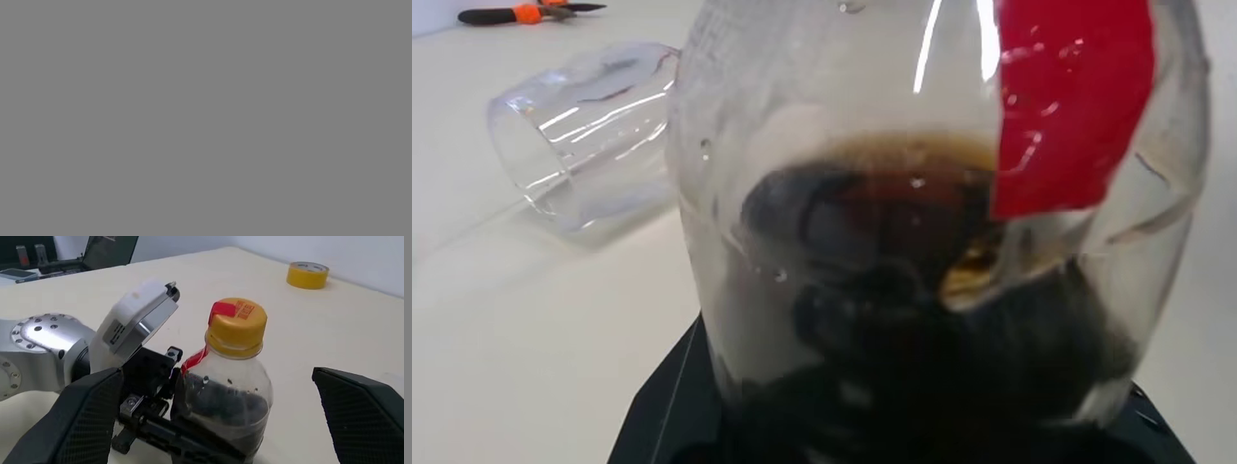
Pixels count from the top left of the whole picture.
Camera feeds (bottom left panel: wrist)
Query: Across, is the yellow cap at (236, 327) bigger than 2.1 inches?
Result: no
